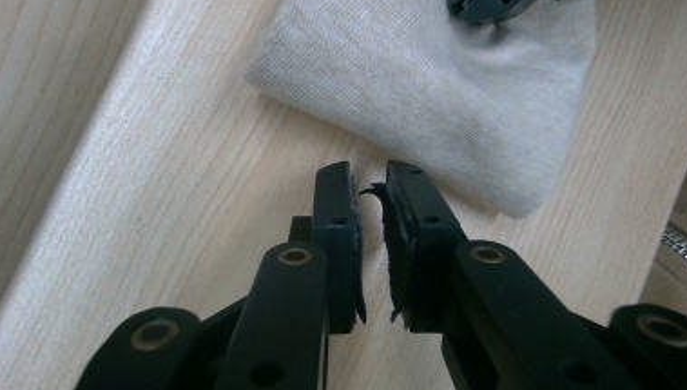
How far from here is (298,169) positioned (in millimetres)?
112

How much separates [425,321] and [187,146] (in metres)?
0.076

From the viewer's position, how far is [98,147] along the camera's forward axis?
4.07 inches

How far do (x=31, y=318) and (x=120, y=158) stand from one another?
0.047 meters

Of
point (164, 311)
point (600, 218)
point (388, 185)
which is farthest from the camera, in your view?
point (600, 218)

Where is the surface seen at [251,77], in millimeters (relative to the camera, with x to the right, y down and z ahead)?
(-21, -27, 90)

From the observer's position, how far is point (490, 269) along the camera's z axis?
0.067 metres

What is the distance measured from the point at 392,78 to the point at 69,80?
0.275 feet

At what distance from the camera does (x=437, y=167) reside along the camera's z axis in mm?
99

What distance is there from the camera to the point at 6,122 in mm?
100

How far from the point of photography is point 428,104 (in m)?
0.097

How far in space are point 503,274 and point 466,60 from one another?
60 mm

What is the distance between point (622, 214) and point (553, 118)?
0.158ft

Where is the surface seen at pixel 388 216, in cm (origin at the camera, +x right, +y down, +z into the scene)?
(1.1, 0.5, 9.3)

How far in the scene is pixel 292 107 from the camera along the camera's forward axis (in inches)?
4.43

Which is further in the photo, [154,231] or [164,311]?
[154,231]

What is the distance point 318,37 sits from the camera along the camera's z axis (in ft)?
0.275

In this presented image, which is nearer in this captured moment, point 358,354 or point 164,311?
point 164,311

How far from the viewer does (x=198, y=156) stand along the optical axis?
0.108 metres

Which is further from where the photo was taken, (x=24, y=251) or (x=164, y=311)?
(x=24, y=251)

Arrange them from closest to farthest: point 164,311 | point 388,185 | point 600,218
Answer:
point 164,311, point 388,185, point 600,218

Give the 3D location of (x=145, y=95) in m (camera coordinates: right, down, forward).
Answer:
(-0.053, -0.027, 0.106)
